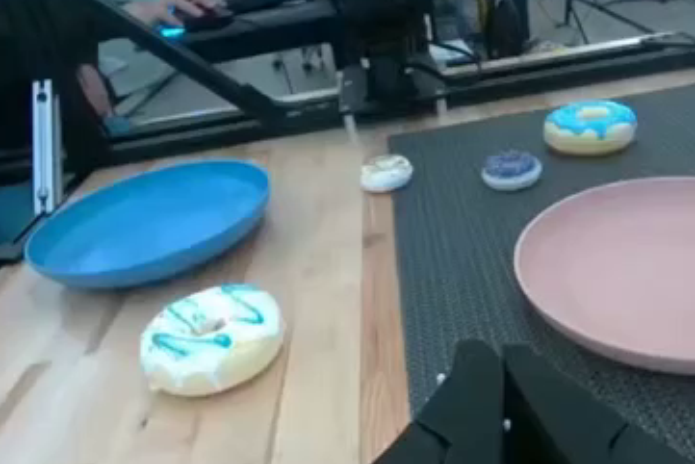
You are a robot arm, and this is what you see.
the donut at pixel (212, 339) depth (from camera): 13.7 in
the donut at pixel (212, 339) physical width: 3.1 in
